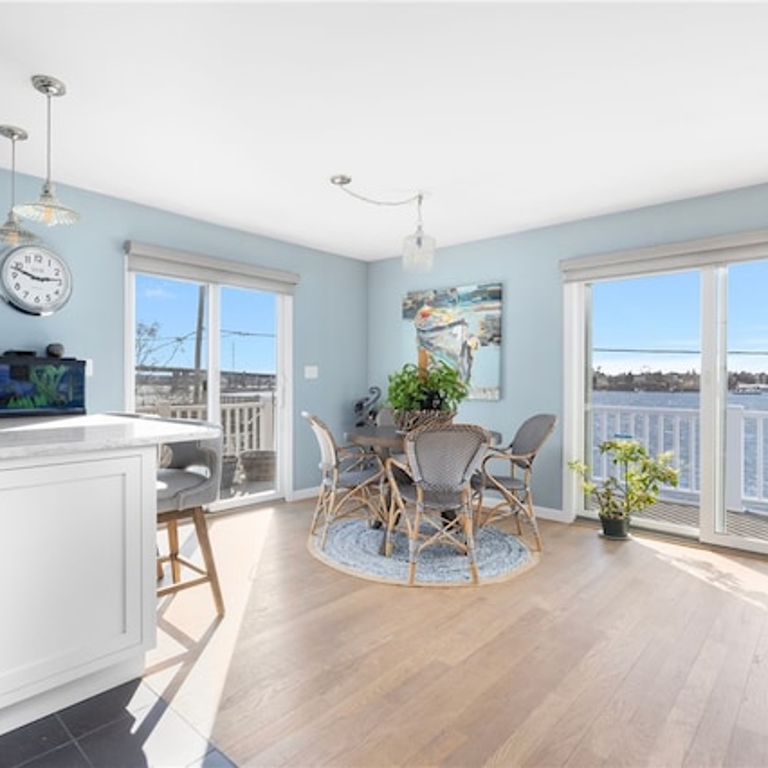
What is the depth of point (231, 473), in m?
4.46
